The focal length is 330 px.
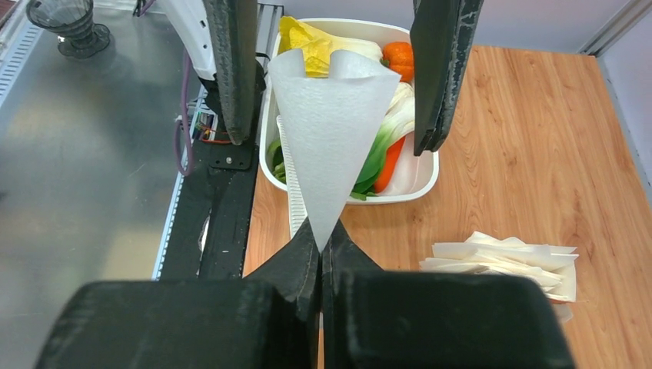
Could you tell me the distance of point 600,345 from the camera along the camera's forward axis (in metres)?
0.490

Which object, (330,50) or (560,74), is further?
(560,74)

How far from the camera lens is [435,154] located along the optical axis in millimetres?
513

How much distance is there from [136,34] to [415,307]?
2.668 feet

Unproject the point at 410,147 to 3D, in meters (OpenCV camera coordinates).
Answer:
(0.156, -0.063, 0.587)

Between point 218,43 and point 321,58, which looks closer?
point 218,43

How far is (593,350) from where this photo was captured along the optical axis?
0.486m

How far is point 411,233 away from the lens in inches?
21.36

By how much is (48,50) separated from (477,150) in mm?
852

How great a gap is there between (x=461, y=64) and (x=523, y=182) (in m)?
0.596

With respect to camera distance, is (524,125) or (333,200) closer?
(333,200)

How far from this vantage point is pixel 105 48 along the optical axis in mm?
649

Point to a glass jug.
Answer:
(68, 23)

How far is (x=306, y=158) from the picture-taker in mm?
108

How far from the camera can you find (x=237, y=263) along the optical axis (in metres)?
0.504

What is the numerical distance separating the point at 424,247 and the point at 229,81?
0.497 metres

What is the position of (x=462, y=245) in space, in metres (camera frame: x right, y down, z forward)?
(0.176, 0.079, 0.415)

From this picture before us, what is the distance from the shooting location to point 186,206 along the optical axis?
1.745ft
